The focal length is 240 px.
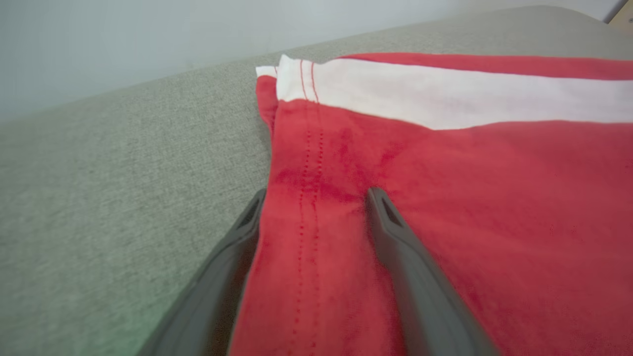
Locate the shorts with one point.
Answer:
(444, 197)

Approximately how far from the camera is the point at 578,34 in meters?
0.193

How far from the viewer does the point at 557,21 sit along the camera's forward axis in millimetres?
206
